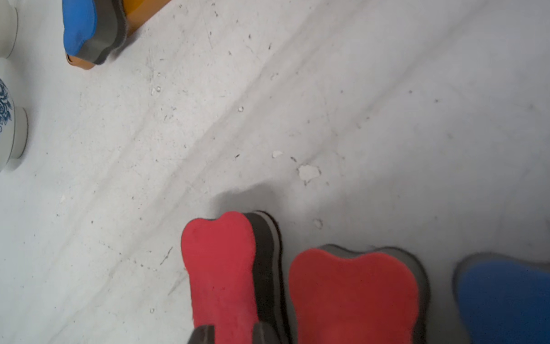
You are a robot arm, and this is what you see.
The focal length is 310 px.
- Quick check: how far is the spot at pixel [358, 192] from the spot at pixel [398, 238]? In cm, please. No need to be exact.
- Estimated: 2 centimeters.
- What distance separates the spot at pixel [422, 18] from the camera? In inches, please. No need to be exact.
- About 4 inches.
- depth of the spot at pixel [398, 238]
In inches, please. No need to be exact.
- 4 inches.
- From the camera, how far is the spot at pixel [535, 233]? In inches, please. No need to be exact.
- Its depth is about 4 inches.
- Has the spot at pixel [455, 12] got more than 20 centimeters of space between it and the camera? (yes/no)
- No
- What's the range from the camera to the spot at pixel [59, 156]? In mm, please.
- Roughly 226 millimeters.
